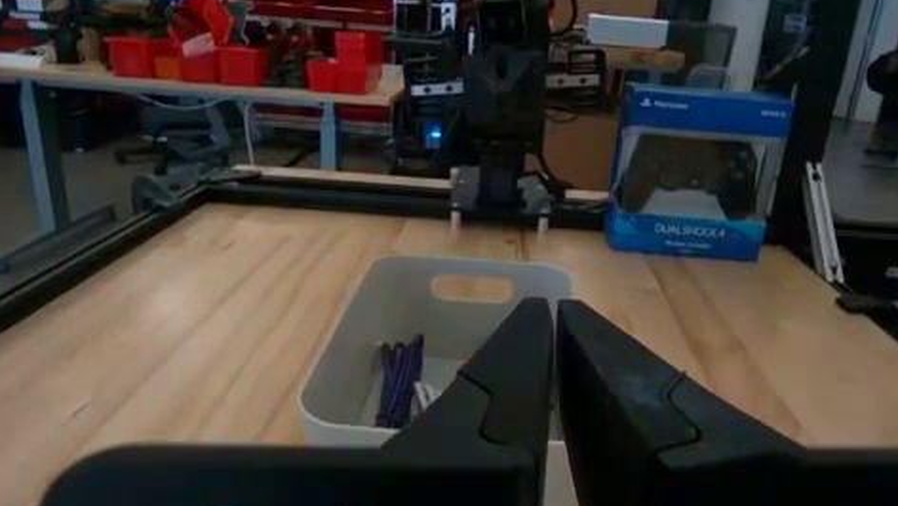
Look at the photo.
1. Verify: width of the blue box > 18 inches? True or false?
false
2. Who's farther from the camera here, the blue box or the white bin?
the blue box
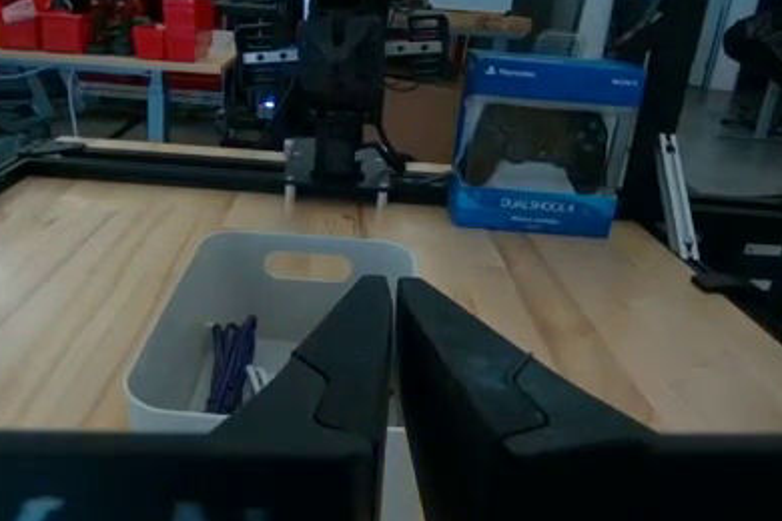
3. Who's farther from the camera here, the blue box or the white bin?
the blue box
